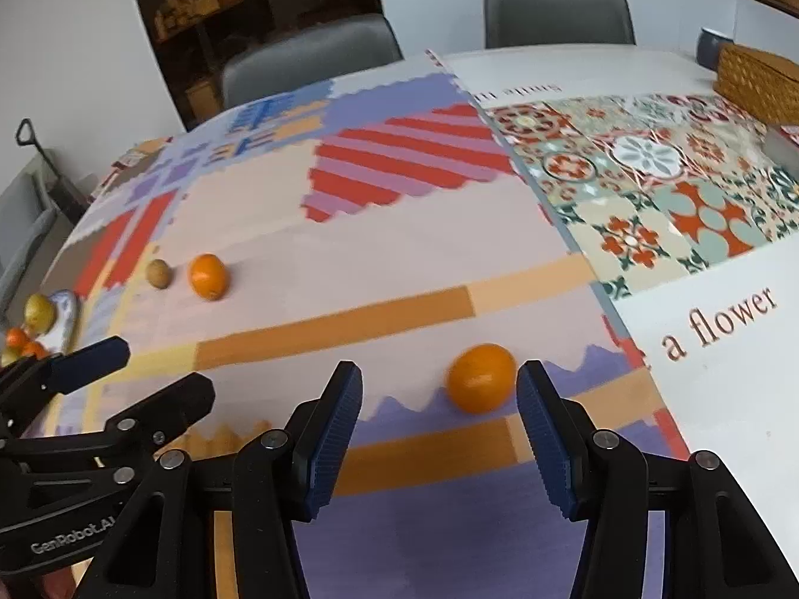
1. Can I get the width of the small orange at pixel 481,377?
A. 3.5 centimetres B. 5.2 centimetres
A
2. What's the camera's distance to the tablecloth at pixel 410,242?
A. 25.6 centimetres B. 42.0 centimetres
A
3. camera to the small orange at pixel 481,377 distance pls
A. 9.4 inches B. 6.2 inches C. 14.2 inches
B
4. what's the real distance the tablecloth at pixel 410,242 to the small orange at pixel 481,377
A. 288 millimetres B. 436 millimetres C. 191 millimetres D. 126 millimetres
D
